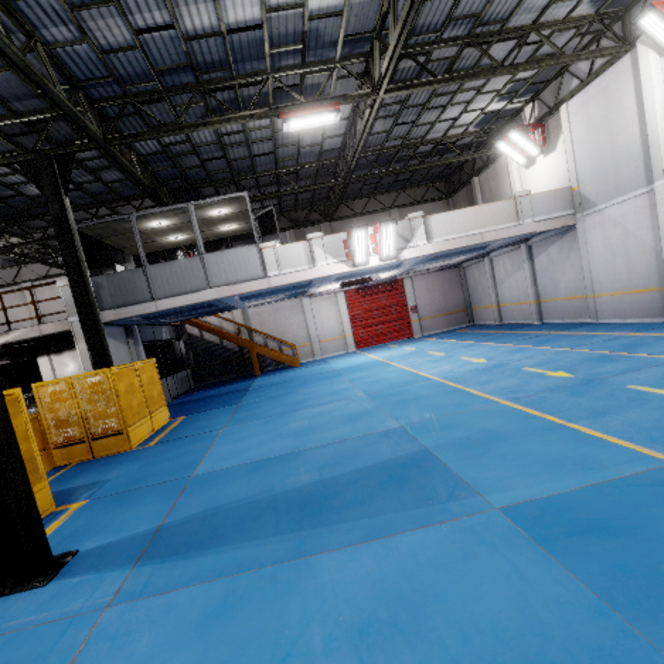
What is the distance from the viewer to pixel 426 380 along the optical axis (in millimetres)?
12855

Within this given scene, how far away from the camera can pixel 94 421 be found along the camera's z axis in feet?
38.8

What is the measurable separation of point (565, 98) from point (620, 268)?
6.46m

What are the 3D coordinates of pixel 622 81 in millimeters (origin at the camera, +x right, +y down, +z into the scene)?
(8748, -7451, 14432)

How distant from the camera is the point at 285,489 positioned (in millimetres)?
6413

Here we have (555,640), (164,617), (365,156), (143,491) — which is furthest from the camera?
(365,156)

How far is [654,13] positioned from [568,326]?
996 centimetres

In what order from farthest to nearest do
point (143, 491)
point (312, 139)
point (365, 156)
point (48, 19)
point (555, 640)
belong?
1. point (365, 156)
2. point (312, 139)
3. point (48, 19)
4. point (143, 491)
5. point (555, 640)

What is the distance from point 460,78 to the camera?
13.5 metres

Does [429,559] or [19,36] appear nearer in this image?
[429,559]

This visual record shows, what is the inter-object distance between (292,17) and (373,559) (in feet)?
38.7

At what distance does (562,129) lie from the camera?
57.1 ft

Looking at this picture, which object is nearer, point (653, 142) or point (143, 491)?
point (143, 491)

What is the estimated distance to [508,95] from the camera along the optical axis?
60.4 feet

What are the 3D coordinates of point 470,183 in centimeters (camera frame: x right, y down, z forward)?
(772, -811, 2610)

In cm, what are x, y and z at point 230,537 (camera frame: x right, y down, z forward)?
(-121, 246, 518)

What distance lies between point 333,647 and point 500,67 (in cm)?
1509

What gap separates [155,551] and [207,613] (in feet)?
5.99

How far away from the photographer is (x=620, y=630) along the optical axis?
2.66m

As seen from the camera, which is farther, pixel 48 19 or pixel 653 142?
pixel 653 142

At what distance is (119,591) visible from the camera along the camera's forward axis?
14.6 feet

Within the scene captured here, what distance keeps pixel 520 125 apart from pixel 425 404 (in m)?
15.6

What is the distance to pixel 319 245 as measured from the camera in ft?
54.4
